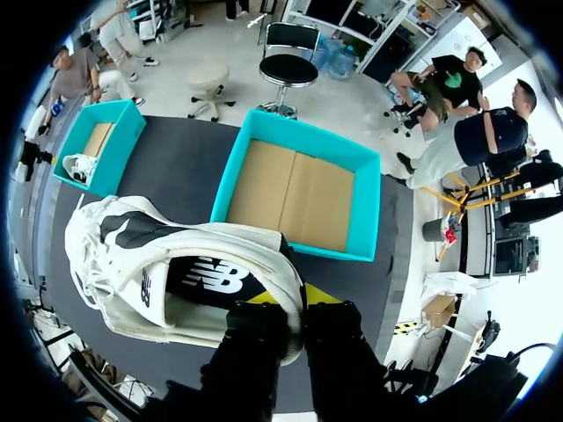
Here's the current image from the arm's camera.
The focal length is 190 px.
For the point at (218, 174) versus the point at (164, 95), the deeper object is the point at (164, 95).
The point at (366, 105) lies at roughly 177.5 cm from the camera.
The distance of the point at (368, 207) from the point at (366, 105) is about 193.8 cm.
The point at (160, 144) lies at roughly 44.2 cm from the camera.
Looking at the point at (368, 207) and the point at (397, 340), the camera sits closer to the point at (368, 207).
